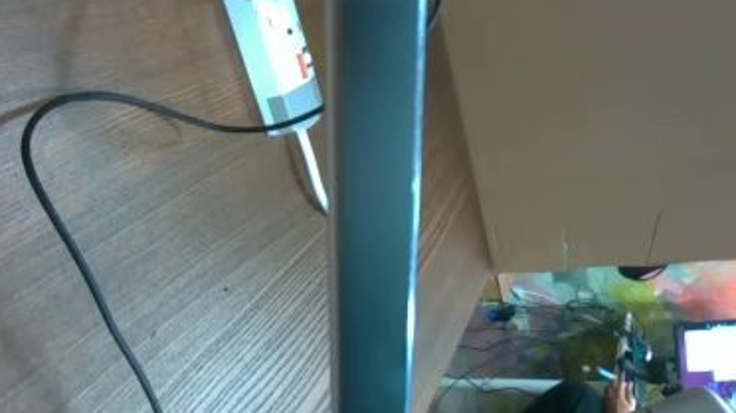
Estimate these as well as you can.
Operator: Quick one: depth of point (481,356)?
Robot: Around 247.4cm
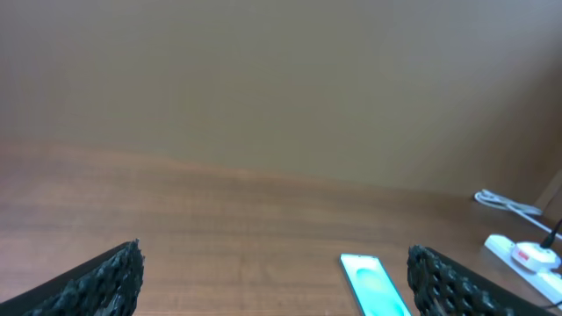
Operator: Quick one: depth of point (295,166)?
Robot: Around 69.3cm
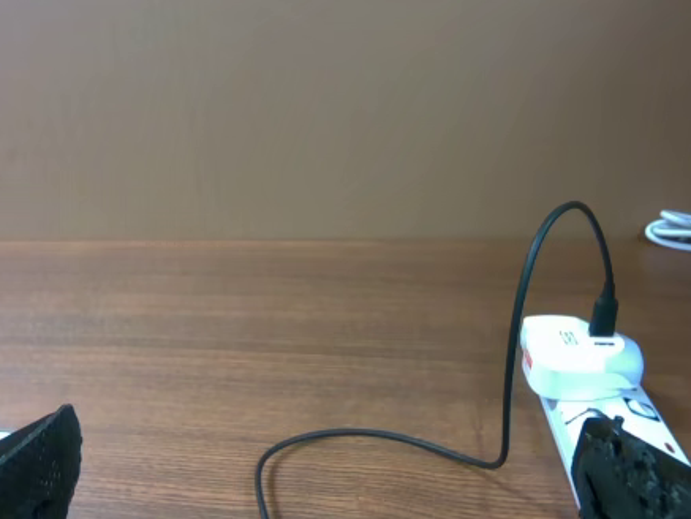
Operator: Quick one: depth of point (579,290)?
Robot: Around 51.9cm
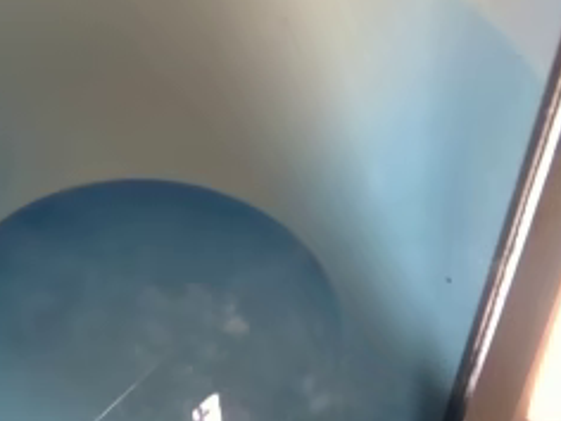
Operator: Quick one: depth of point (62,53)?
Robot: Around 6.2cm
